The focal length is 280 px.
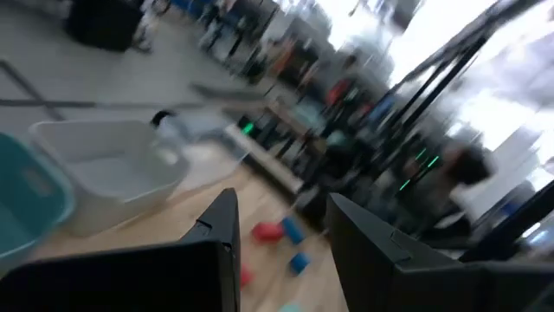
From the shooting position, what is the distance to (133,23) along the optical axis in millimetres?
3261

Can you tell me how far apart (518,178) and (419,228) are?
8.390ft

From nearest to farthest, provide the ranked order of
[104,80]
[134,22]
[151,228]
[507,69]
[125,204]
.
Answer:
[125,204] < [151,228] < [104,80] < [134,22] < [507,69]

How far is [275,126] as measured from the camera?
6.299 feet

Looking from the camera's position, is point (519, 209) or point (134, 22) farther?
point (134, 22)

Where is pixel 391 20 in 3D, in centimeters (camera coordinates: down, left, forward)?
(-193.1, -157.9, 389.4)

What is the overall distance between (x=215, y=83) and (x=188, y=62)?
59.2 cm

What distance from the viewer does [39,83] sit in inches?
78.18

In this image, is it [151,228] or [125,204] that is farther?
[151,228]

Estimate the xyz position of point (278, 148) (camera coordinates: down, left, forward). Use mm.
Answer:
(-94, 5, 2690)

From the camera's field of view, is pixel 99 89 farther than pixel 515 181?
No

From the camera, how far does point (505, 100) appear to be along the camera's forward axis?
3.574m

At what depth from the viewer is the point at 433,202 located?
2.041 metres

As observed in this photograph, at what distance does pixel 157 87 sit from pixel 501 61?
4.248 metres

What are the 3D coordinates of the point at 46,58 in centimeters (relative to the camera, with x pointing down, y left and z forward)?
(-82.7, 192.5, 229.6)

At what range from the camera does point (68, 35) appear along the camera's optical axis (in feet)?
9.419

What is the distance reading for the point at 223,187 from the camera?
2.118 ft

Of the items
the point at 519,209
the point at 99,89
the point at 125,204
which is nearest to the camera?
the point at 125,204

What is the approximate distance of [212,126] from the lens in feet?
2.751

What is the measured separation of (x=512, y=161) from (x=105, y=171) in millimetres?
4522

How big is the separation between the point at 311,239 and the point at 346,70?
402.0 centimetres

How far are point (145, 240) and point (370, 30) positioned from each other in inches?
174.07

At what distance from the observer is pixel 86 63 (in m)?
2.649
